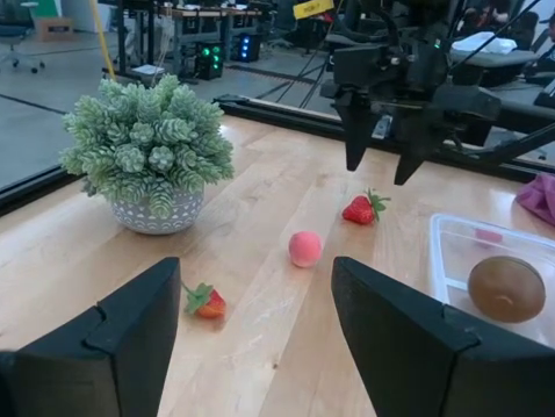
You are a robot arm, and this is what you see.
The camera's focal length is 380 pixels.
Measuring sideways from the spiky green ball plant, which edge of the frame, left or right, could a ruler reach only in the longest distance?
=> Right
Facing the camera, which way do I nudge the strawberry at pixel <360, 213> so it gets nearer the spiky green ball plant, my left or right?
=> Right
